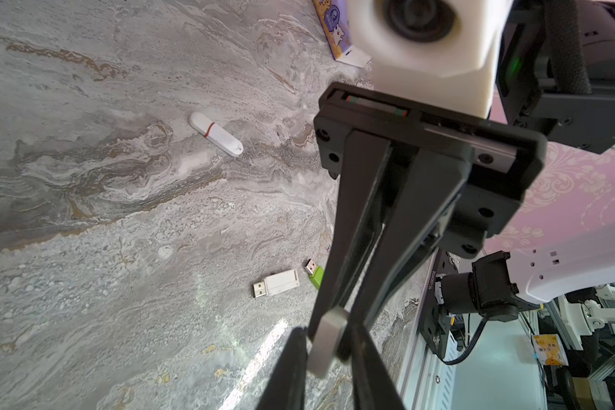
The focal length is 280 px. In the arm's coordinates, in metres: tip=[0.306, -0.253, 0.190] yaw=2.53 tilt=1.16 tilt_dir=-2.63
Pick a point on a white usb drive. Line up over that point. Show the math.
White usb drive: pixel (325, 343)
Going straight down, the gripper lands at: (330, 338)
Gap right in the picture ≈ -0.002 m
Gap up in the picture ≈ -0.001 m
Picture right, in the arm's axes = (cos(yaw), sin(yaw)) = (cos(2.53), sin(2.53)) = (-0.819, 0.574)
Picture up, in the arm's axes = (-sin(yaw), cos(yaw)) = (-0.574, -0.819)
Move = gap right × picture right + gap up × picture up = -0.002 × (-0.819, 0.574) + (-0.001) × (-0.574, -0.819) = (0.002, 0.000) m
New position = tip + move = (0.306, -0.253) + (0.002, 0.000) = (0.308, -0.253) m
Distance to move = √(0.002² + 0.000²) = 0.002 m
Lined up already (within 0.02 m)? 0.002 < 0.02, so yes
